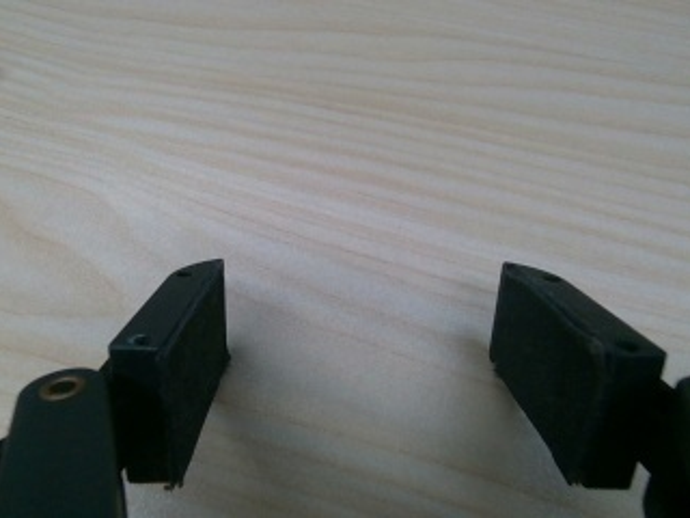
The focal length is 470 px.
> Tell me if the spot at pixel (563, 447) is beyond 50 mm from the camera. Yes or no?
Yes
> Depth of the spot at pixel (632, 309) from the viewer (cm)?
11.7 cm
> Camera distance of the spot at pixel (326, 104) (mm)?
149 mm
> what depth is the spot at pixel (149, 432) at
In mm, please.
63 mm
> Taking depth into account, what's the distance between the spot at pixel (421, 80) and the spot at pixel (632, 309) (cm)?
9.3 cm
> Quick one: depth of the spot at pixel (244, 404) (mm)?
100 mm
